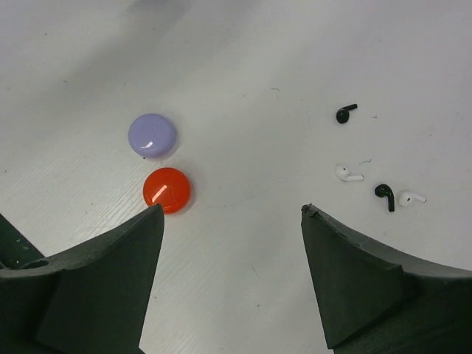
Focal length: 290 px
[request] The earbud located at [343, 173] is where the red disc has to end up. Which way does it move, left or right?
[reply] Right.
[request] After the gripper moves 0.3 meters in its pointing direction, are the fingertips short of the point level with the earbud? Write 1 for yes and 0 for no.
[reply] 0
[request] fingertips past the red disc after moving the gripper 0.06 meters forward? Write 1 for yes and 0 for no.
[reply] 0
